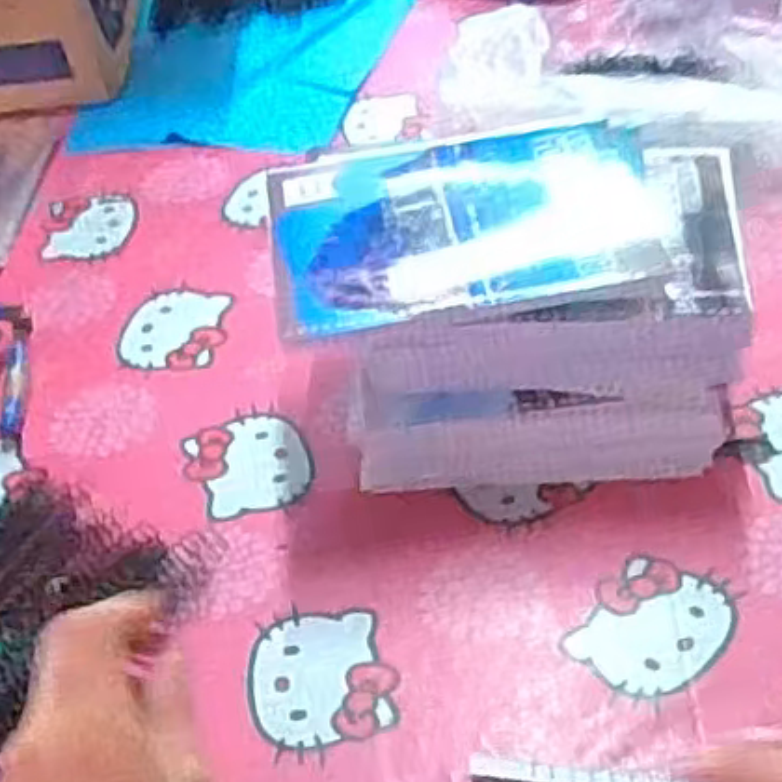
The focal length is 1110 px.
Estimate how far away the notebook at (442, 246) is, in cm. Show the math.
Edges: (272, 259), (661, 199)
Physical size ~ 20.9 cm
Size in pixels = sqrt((661 - 272)**2 + (259 - 199)**2) = 394 px
Depth = focal length * physical size / size in pixels = 1110 * 20.9 / 394 = 58.9 cm
